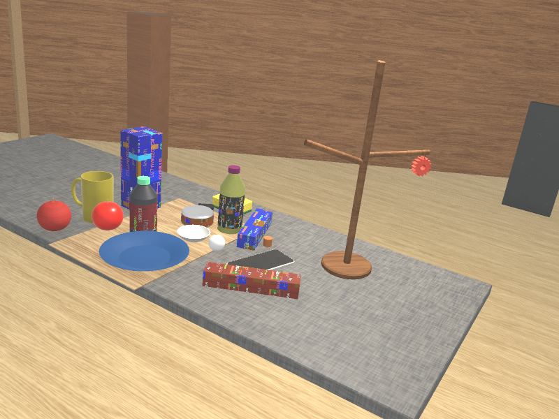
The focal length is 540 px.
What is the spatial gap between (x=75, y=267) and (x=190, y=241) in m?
1.429

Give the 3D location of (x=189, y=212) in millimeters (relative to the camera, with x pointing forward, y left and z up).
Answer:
(1409, 235, -8)

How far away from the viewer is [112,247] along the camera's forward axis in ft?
4.055

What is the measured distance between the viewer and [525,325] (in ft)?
8.119

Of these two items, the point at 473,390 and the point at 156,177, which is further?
the point at 473,390

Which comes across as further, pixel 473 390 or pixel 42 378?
pixel 473 390

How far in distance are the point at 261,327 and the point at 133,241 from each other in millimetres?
425

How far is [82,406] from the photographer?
5.716 feet

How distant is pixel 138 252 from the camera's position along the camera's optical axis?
124.7 centimetres

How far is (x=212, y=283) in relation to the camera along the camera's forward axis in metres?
1.148

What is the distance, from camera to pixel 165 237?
1.304 m

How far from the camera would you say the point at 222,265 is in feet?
3.835

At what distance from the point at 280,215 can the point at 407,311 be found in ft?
1.718

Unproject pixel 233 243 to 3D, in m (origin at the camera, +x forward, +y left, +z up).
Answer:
(1.355, 0.116, -0.085)

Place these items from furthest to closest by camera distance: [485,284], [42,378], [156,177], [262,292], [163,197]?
[42,378], [163,197], [156,177], [485,284], [262,292]

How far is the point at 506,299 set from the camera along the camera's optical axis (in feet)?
8.784

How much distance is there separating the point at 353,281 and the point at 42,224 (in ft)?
2.442
